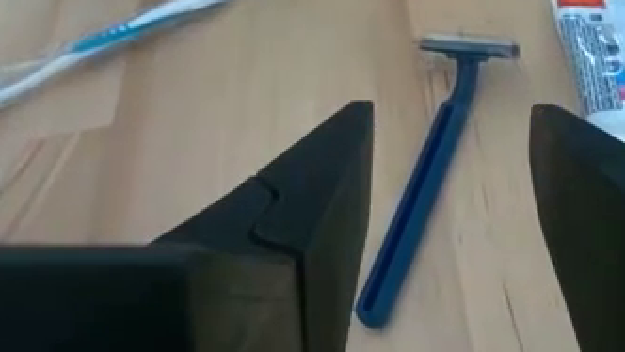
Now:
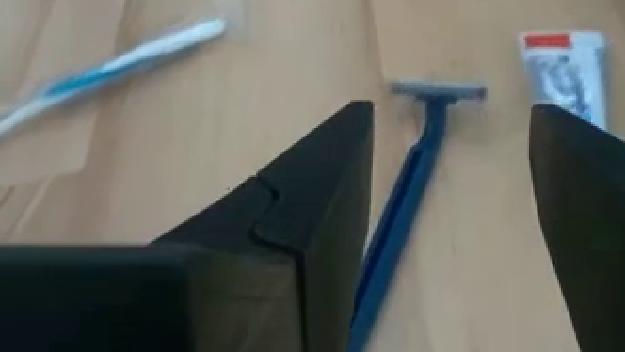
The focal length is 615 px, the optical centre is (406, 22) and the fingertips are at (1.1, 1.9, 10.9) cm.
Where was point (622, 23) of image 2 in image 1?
out of view
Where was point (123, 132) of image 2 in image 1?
[151, 88]
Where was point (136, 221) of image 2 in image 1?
[165, 179]
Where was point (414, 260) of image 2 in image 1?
[446, 216]
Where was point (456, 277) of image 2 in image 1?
[489, 233]
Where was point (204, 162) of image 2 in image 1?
[232, 120]
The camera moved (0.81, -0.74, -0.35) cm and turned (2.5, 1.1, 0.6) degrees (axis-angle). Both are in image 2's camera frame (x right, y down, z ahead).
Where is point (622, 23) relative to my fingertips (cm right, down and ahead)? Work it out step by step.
Same point in image 1: out of view, so can't triangulate
Depth by eye ≈ 28.2 cm
Right of the camera = (x - centre x) · depth / focal length = (622 - 406) · 28.2 / 615 = 9.9 cm
Down from the camera = (y - centre y) · depth / focal length = (23 - 22) · 28.2 / 615 = 0.0 cm
From the fingertips = (right, down, depth) - fingertips = (9.9, 0.0, 28.2) - (1.1, 1.9, 10.9) = (8.8, -1.9, 17.3) cm
Would the fingertips close on that exact spot? no
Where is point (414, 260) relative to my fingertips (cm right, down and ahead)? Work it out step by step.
Same point in image 1: (446, 216)
Lens distortion: small
Without the rotation = (446, 216) rotated by (-2.5, -1.1, -0.6) degrees = (437, 245)
Shift in x = 437 - 414 = 23 px
Pixels from centre = 437 - 406 = 31 px
Depth = (focal length · move right - pixels from centre · move ahead) / shift = (615 · 0.81 - 31 · (-0.35)) / 23 = (498.15 - (-10.85)) / 23 = 509 / 23 = 22.1 cm
Right of the camera = (x - centre x) · depth / focal length = (414 - 406) · 22.1 / 615 = 0.3 cm
Down from the camera = (y - centre y) · depth / focal length = (260 - 22) · 22.1 / 615 = 8.6 cm
From the fingertips = (right, down, depth) - fingertips = (0.3, 8.6, 22.1) - (1.1, 1.9, 10.9) = (-0.8, 6.7, 11.2) cm
Would the fingertips close on that exact spot? no
